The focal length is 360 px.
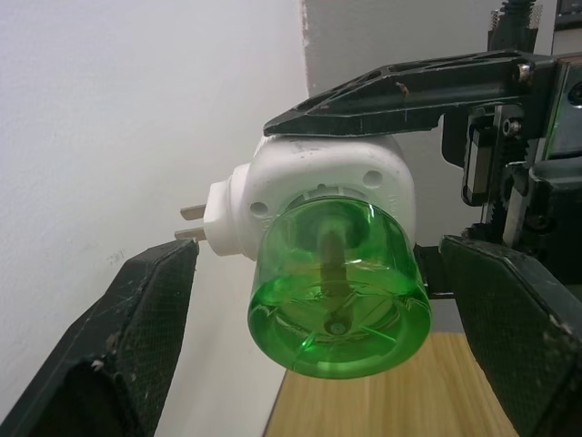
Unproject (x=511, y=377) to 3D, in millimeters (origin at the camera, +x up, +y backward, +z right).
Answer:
(-32, -71, 44)

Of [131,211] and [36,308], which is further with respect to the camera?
[131,211]

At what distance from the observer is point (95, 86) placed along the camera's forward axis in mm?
161

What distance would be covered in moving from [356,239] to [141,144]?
0.146 meters

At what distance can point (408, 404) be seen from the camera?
0.366 meters

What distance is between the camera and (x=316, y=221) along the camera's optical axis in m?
0.089

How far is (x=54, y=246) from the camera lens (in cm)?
14.1

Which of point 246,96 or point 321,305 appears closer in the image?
point 321,305

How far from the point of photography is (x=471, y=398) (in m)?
0.367

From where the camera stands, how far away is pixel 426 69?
0.096 m

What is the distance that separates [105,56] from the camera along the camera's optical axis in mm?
166

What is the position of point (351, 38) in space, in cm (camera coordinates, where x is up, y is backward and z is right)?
(25.3, -50.6, 8.5)

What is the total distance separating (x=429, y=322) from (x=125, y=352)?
6.6 cm

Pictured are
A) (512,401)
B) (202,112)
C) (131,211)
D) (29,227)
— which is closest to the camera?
(512,401)

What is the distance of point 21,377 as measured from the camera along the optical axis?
0.129m

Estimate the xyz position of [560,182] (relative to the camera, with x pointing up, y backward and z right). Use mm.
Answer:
(9, -91, 69)

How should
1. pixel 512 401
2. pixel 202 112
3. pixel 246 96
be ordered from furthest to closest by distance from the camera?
pixel 246 96 → pixel 202 112 → pixel 512 401

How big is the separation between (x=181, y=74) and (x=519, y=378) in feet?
0.745

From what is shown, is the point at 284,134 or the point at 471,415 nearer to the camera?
the point at 284,134

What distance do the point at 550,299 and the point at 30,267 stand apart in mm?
159

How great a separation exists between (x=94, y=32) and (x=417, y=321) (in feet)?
0.578

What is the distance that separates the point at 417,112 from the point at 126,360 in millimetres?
90

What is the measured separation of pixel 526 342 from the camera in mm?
67
